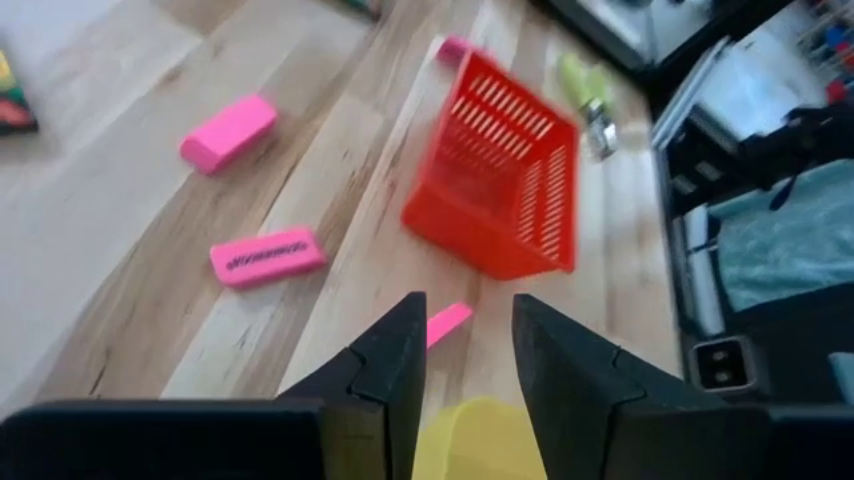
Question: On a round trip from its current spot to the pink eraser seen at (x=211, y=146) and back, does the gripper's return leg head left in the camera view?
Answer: No

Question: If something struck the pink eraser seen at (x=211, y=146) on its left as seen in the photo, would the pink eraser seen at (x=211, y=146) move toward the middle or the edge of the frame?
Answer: The middle

